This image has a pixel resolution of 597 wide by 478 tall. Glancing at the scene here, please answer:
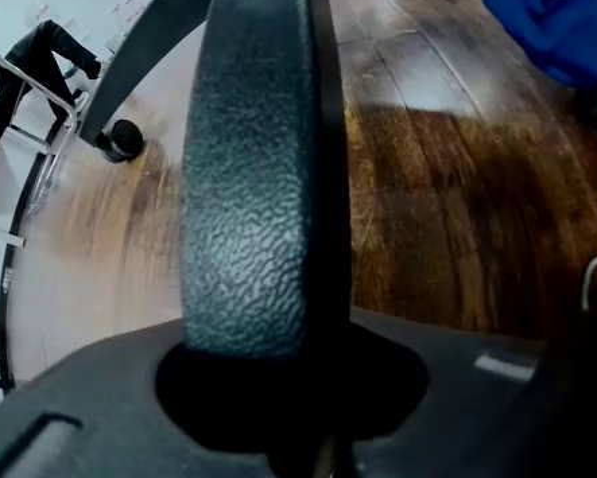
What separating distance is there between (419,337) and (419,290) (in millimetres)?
58

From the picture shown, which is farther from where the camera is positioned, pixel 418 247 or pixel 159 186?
pixel 159 186

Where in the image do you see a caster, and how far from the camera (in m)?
[123, 140], 0.219 m

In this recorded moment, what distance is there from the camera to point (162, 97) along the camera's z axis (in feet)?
0.887

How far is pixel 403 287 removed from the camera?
0.409ft

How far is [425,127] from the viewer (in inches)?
5.32

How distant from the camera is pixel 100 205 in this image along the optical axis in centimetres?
25.4

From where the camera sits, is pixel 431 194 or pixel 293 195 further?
pixel 431 194

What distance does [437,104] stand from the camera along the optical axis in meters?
0.134

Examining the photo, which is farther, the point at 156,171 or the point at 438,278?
the point at 156,171

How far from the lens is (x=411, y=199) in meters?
0.131

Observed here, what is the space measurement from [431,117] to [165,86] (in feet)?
1.483

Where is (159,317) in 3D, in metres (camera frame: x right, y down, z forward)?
(-0.133, 0.082, 0.173)

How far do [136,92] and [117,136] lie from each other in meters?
0.280

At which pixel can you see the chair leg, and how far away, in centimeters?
[252,159], 5.4 centimeters

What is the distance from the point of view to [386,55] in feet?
0.513

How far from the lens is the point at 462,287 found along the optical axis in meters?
0.113

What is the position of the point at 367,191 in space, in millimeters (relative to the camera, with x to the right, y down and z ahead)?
(51, -33, 142)

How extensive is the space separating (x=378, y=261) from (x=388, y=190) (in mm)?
51
